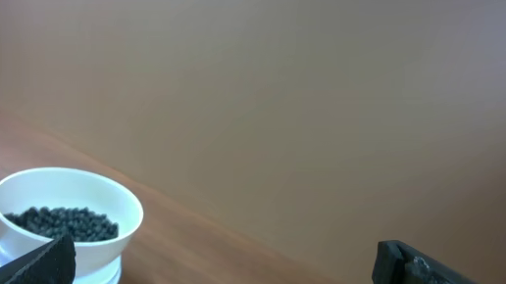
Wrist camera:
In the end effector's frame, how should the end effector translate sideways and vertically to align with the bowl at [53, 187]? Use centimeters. left by 24.5, down by 17.1
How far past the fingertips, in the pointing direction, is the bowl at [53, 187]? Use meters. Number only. 0.294
